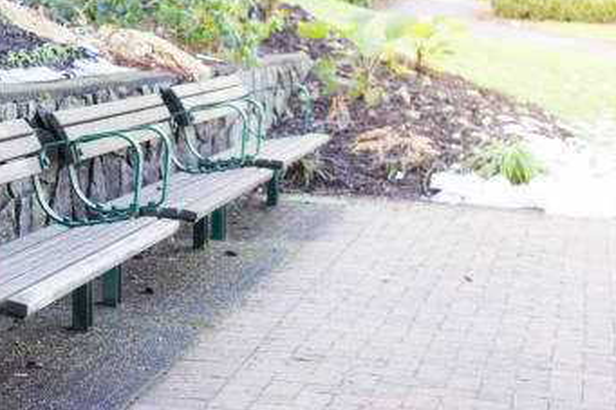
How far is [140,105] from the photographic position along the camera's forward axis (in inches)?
232

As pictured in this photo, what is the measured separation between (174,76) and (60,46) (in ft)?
2.65

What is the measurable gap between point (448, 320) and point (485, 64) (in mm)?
8237

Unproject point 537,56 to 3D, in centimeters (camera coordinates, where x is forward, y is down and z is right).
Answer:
(1420, -189, 291)

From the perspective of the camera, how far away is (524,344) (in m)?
4.90

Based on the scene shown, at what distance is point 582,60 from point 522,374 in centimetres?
1063

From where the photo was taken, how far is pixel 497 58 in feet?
44.6

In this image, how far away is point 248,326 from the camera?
4.99 meters

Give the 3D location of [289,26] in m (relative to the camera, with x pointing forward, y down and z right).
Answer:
(11.61, -1.90, -0.19)

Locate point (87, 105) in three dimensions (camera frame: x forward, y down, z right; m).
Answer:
(5.47, -0.50, -1.11)

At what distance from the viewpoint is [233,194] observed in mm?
5829

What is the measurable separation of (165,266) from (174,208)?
966mm

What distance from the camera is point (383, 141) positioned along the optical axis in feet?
29.5

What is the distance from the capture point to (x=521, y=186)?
847 centimetres

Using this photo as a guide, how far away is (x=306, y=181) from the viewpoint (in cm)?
849

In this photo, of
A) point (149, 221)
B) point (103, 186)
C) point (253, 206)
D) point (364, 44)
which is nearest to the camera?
point (149, 221)

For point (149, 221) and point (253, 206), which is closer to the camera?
point (149, 221)

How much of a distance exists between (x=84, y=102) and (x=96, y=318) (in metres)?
1.20

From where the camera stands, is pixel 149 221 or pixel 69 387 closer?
pixel 69 387

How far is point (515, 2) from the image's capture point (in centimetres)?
2179

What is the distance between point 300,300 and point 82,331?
1.18 m

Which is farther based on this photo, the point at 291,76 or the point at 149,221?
the point at 291,76

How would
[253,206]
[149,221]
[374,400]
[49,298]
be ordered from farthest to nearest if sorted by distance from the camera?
[253,206], [149,221], [374,400], [49,298]
